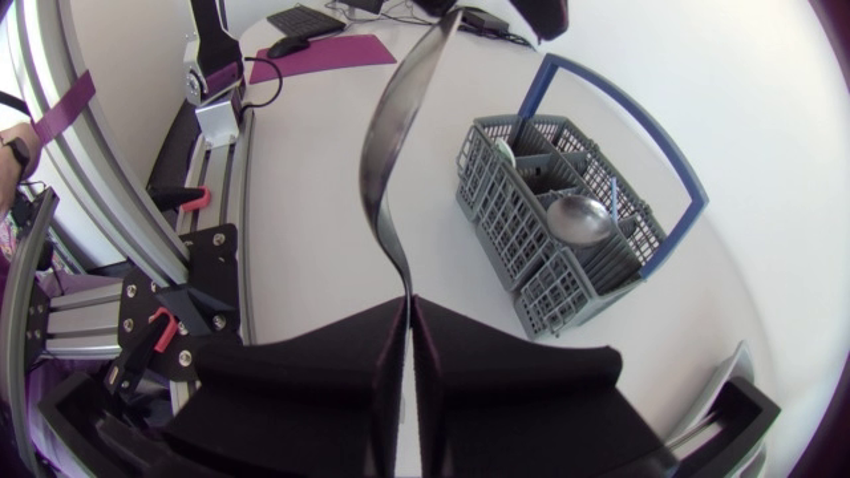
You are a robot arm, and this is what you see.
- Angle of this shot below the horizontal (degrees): 54
